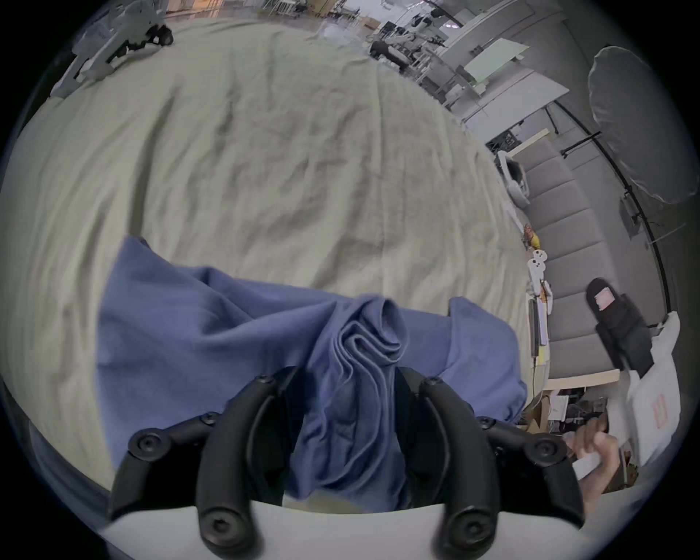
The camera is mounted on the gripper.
distance from camera to the point at (235, 169) = 5.3 in.
foreground pick, the point at (268, 192) vs the point at (472, 275) = The point at (268, 192).
distance between the point at (335, 344) and the point at (235, 169) = 6.1 in.
the point at (335, 344) distance to camera = 5.2 in.
the point at (451, 326) camera range = 8.3 in.
the point at (264, 263) distance from viewpoint = 5.3 in.
